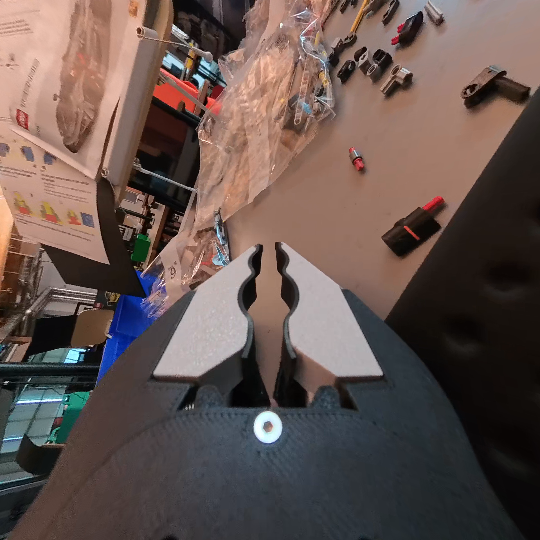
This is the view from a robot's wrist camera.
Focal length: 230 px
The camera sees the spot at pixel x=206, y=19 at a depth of 453 millimetres.
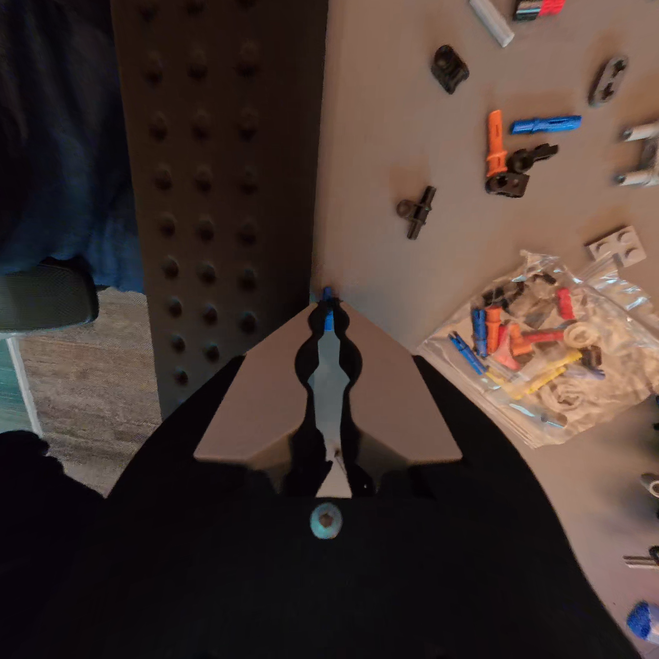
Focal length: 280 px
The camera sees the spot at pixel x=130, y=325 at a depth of 1080 millimetres.
